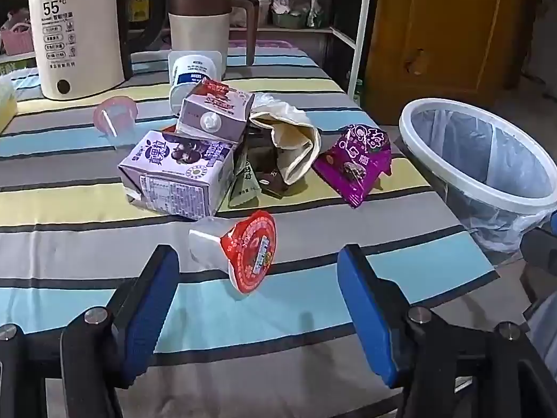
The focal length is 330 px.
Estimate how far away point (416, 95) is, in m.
1.363
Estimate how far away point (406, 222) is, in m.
0.234
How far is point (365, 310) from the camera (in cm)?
8.6
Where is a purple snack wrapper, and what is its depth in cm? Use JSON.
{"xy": [354, 163], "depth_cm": 25.2}
